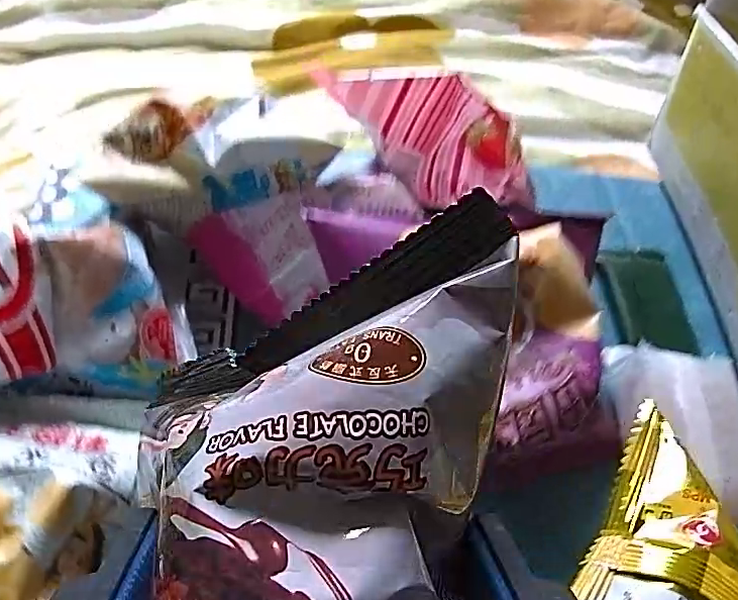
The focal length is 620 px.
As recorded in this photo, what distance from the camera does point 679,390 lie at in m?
0.254

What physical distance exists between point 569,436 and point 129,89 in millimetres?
684

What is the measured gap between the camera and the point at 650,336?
30.5 cm

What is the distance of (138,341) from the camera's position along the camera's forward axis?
0.231 meters

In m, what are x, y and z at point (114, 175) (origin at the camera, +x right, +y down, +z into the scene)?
(-0.107, -0.055, 0.247)

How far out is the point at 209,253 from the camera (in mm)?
276

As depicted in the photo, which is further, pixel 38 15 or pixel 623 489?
pixel 38 15

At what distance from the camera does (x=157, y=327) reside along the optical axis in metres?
0.237

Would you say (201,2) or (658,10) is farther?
(658,10)

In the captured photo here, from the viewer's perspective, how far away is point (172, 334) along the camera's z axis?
0.790 ft

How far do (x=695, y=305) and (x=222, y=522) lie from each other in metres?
0.331

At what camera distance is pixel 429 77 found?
29.2 centimetres

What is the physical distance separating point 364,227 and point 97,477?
12.7cm

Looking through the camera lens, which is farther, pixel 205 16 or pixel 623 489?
pixel 205 16

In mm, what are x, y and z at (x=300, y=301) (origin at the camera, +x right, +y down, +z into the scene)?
(-29, 0, 266)

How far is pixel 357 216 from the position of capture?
9.06 inches

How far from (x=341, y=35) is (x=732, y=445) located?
28.90 inches

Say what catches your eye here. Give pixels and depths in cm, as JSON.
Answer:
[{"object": "red-and-white bag", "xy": [36, 315], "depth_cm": 20.6}, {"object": "flowered quilt", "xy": [16, 32], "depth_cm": 77.0}, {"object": "pink striped bag", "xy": [440, 133], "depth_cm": 28.9}, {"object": "yellow packet", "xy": [672, 568], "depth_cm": 12.6}]
